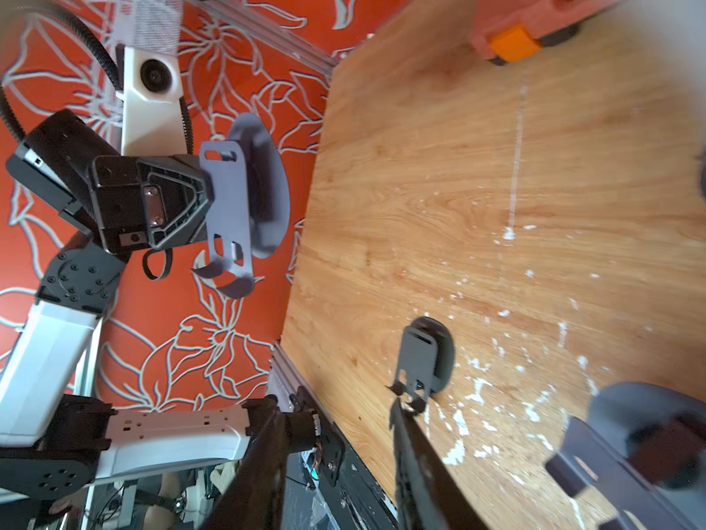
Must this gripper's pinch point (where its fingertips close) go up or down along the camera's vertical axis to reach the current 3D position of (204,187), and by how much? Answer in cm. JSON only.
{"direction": "up", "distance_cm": 9.9}

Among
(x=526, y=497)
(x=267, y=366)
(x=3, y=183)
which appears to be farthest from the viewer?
(x=267, y=366)

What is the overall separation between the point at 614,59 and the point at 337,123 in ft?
1.758

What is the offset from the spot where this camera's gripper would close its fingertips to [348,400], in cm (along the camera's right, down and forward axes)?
(-0.6, 16.9, 41.9)

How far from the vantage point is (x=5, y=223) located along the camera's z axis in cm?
53.3

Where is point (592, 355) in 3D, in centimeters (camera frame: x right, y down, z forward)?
(19.1, 6.7, 24.8)

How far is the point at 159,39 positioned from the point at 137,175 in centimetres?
51.9

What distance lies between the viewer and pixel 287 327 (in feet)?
2.586

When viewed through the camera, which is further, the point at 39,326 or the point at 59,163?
the point at 39,326

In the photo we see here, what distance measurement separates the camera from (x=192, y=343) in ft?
2.445

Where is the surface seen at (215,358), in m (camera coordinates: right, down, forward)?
(-0.369, 0.233, 0.780)

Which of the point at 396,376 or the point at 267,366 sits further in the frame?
the point at 267,366

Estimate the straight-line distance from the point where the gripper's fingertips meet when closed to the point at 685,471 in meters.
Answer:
0.247

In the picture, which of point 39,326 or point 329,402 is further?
point 329,402

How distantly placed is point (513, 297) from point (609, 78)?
194mm

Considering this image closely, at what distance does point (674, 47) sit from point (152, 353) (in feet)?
3.075

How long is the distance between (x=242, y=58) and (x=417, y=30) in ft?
1.446

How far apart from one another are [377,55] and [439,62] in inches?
8.07

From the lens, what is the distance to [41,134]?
0.764 feet

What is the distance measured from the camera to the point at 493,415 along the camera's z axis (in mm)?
307

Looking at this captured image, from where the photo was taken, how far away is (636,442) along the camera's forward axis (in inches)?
8.62

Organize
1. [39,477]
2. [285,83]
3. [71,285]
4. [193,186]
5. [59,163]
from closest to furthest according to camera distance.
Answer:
[193,186] → [59,163] → [71,285] → [39,477] → [285,83]

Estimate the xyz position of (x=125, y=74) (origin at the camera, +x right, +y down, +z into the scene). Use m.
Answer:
(-0.174, -0.135, 0.216)

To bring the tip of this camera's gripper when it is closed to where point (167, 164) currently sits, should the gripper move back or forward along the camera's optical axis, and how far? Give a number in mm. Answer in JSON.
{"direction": "forward", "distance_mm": 122}

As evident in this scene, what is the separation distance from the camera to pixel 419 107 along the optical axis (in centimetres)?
46.3

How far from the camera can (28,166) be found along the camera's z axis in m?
0.241

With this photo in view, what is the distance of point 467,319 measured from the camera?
0.344m
